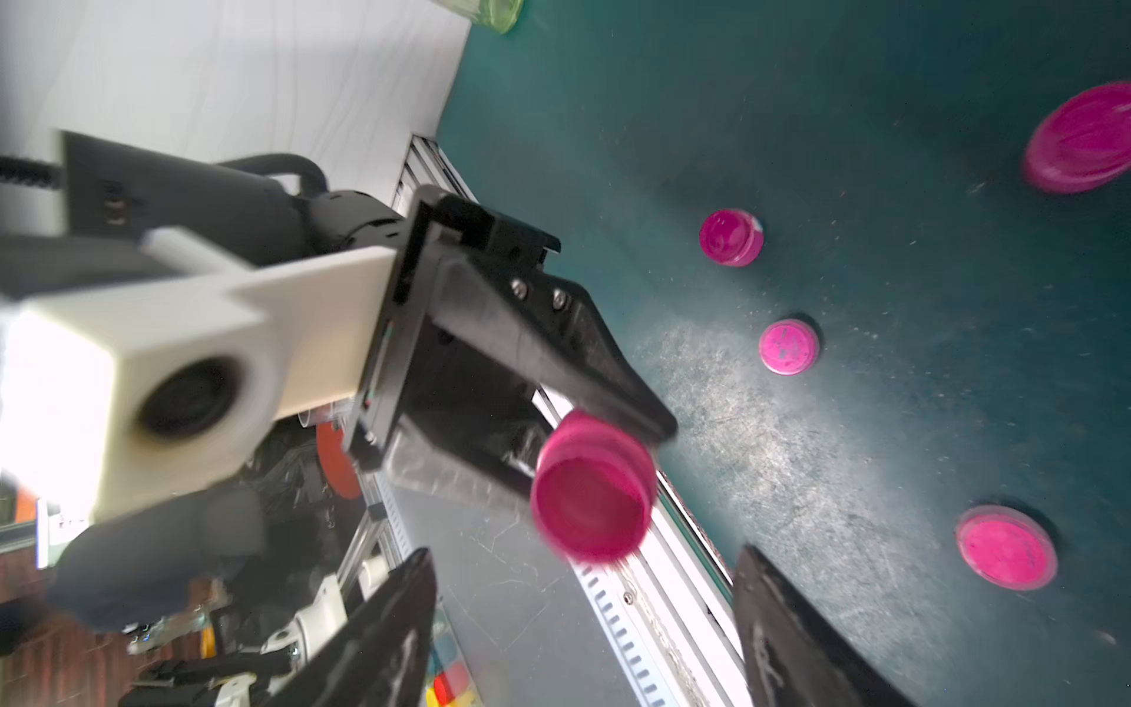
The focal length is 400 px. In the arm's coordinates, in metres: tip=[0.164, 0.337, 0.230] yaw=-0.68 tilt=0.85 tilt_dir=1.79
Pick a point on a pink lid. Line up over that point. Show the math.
Pink lid: at (1007, 548)
Spot straight below the gripper: (590, 564)
Offset right in the image ~ 0.090 m
Offset up in the image ~ -0.037 m, after correcting for the viewing angle (in raw pixels, the point is above the landing spot)
Image right, in the arm's axes = (cos(yaw), sin(yaw)) = (cos(-0.68), sin(-0.68)) = (0.778, -0.629)
Image up, in the arm's axes = (-sin(yaw), cos(yaw)) = (0.629, 0.778)
Move = offset right * image right + offset up * image up = 0.090 * (0.778, -0.629) + (-0.037) * (0.629, 0.778) = (0.047, -0.085) m
Target = tip + move = (0.164, 0.337) + (0.047, -0.085) = (0.211, 0.252) m
Distance to move = sqrt(0.047**2 + (-0.085)**2) = 0.097 m
Lined up to begin with (within 0.02 m)? 0.097 >= 0.02, so no
